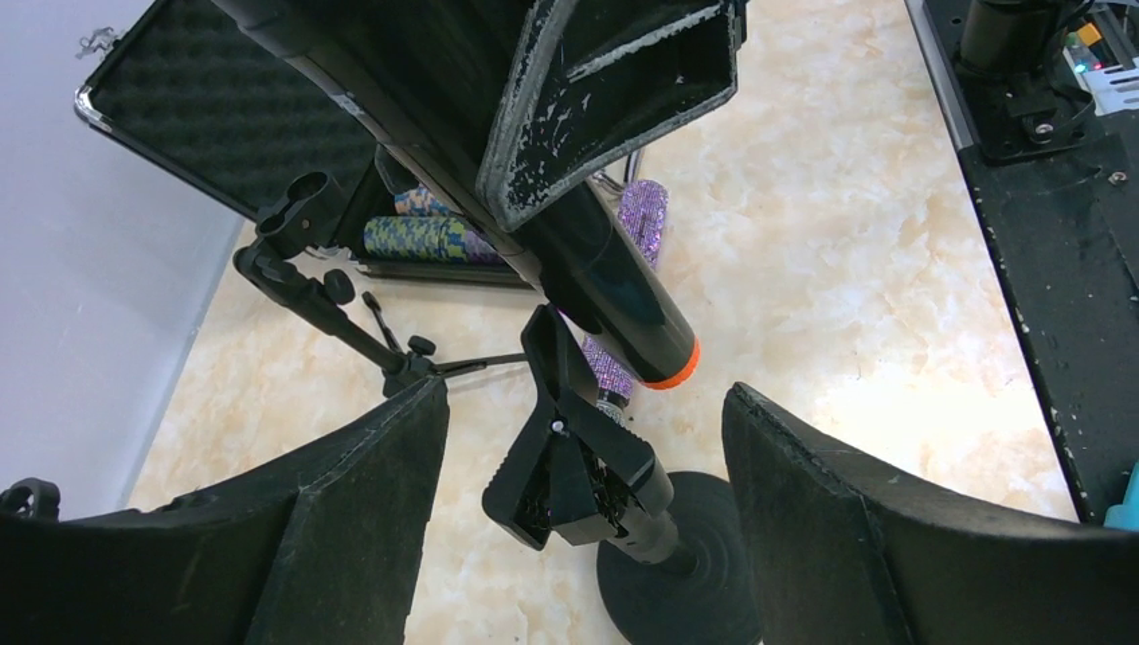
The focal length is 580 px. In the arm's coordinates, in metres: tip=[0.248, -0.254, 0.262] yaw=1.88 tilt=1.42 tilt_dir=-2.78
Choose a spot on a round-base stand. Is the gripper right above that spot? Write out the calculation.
Round-base stand: pixel (670, 608)
Where the gripper would land: (604, 426)
Error right in the image ≈ -0.030 m (measured parallel to the ground, though from here the point appears right of the landing spot)
Error up in the image ≈ -0.029 m
Image right, in the arm's axes = (cos(yaw), sin(yaw)) = (cos(1.88), sin(1.88)) = (-0.304, 0.953)
Image up, in the arm's axes = (-sin(yaw), cos(yaw)) = (-0.953, -0.304)
Move = error right * image right + error up * image up = -0.030 * (-0.304, 0.953) + (-0.029) * (-0.953, -0.304) = (0.037, -0.020) m
New position = tip + move = (0.248, -0.254) + (0.037, -0.020) = (0.285, -0.274) m
Length of the move = sqrt(0.037^2 + (-0.020)^2) = 0.042 m
Lined up (within 0.02 m)? 0.042 >= 0.02, so no
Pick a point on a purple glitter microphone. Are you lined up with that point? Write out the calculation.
Purple glitter microphone: pixel (642, 208)
Where the gripper would land: (604, 426)
Error right in the image ≈ -0.024 m (measured parallel to the ground, though from here the point appears right of the landing spot)
Error up in the image ≈ 0.247 m
Image right, in the arm's axes = (cos(yaw), sin(yaw)) = (cos(1.88), sin(1.88)) = (-0.304, 0.953)
Image up, in the arm's axes = (-sin(yaw), cos(yaw)) = (-0.953, -0.304)
Move = error right * image right + error up * image up = -0.024 * (-0.304, 0.953) + 0.247 * (-0.953, -0.304) = (-0.228, -0.098) m
New position = tip + move = (0.248, -0.254) + (-0.228, -0.098) = (0.020, -0.352) m
Length of the move = sqrt((-0.228)^2 + (-0.098)^2) = 0.248 m
Lined up (within 0.02 m)? 0.248 >= 0.02, so no
